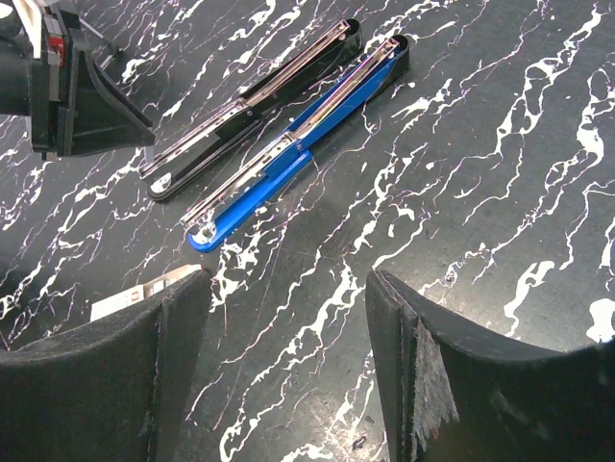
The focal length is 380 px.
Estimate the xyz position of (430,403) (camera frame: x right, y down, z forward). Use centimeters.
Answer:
(2.6, 3.6, 7.9)

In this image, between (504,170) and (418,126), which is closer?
(504,170)

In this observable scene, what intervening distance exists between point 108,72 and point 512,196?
553 millimetres

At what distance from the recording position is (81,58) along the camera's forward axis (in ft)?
0.844

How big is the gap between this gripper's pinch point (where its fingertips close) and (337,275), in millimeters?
187

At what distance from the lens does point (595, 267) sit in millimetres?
268

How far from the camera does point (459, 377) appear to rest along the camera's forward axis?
0.065m

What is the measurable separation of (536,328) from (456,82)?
0.226 metres

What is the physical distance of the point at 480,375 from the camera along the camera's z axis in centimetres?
5.8

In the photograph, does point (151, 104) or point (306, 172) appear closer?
point (306, 172)

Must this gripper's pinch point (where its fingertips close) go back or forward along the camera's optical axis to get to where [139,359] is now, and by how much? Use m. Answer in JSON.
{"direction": "back", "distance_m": 0.068}

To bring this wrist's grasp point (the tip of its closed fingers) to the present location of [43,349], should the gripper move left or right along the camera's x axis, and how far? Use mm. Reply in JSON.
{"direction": "left", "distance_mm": 42}

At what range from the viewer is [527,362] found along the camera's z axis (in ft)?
0.153

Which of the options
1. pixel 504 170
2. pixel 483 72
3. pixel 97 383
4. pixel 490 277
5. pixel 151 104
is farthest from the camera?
pixel 151 104

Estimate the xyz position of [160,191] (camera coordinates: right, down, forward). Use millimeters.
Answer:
(-166, -49, 425)

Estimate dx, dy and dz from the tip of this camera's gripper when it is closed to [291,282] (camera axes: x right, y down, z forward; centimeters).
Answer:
(-0.7, 2.7, 19.5)

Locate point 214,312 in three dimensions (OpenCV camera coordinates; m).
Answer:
(-0.090, 0.074, 0.363)

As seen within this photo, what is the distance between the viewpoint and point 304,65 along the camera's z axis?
1.270 ft

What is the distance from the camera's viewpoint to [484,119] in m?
0.330

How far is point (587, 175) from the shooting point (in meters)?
0.288

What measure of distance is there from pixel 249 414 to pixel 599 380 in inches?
12.70

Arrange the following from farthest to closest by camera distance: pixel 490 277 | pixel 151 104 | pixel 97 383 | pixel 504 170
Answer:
1. pixel 151 104
2. pixel 504 170
3. pixel 490 277
4. pixel 97 383

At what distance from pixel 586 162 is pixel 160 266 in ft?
1.312

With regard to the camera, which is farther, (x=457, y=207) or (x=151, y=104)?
(x=151, y=104)

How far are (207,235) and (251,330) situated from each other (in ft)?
0.348

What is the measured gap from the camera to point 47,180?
51.5 cm

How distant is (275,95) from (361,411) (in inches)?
12.22
